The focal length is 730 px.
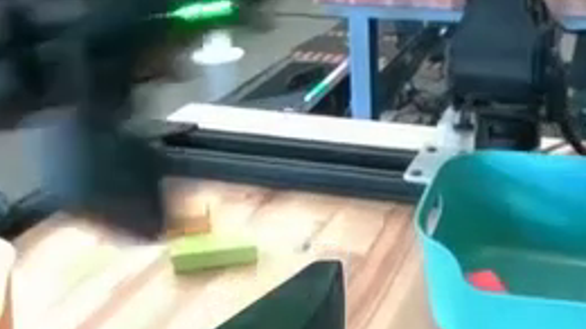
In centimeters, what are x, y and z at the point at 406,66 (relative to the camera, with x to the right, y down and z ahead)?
(32.2, -27.6, 204.1)

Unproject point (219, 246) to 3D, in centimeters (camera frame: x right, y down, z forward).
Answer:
(-5.2, 6.1, 55.7)

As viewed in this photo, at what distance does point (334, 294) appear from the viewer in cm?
9.4

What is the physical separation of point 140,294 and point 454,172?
0.235 meters

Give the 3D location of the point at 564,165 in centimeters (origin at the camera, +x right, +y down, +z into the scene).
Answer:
(19.3, 0.1, 49.7)

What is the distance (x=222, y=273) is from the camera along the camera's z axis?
0.549 m

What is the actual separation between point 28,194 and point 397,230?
1.019 feet

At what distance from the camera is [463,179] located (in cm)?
51.3

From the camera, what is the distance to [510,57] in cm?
53.1

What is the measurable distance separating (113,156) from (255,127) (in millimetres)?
538

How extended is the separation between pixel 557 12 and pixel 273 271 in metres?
1.177

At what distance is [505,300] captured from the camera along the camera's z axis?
0.401 m

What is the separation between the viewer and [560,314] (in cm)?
39.3

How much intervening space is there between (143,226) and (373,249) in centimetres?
32.2

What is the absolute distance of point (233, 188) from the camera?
2.249ft

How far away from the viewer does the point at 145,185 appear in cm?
26.6

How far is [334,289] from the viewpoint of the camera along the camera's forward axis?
9.4cm

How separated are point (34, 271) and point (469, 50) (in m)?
0.362
